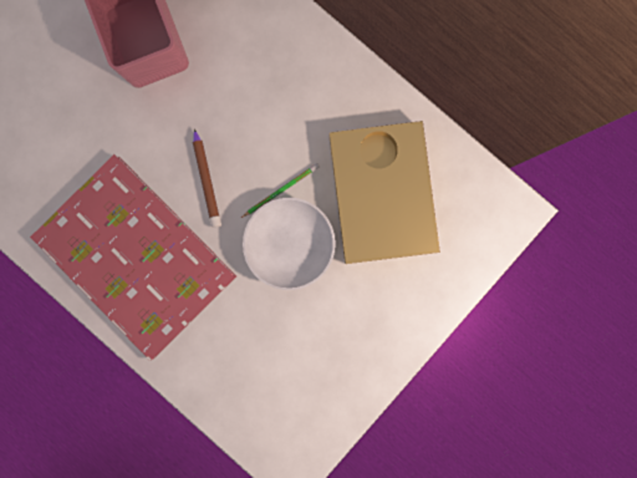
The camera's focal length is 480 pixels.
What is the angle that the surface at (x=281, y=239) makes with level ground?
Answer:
about 0°
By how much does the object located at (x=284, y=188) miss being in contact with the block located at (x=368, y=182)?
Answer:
about 19 mm
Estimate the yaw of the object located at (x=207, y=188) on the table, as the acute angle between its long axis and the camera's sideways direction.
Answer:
about 77°
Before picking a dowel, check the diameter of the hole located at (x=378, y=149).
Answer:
about 51 mm
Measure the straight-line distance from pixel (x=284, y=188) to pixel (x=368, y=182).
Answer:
about 121 mm
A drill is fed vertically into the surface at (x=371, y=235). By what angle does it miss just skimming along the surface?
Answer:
about 90°
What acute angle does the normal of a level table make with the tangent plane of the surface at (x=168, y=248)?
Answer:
about 90°
